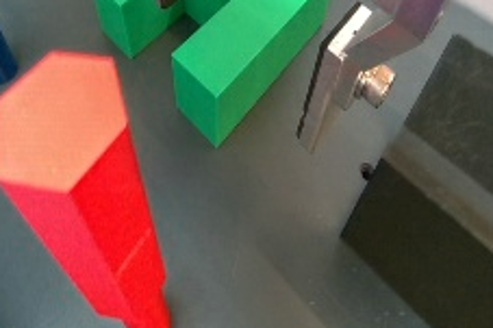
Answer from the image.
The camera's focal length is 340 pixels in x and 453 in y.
> How long does the red peg measure from end to end, in centimetres? Number only.
5.4
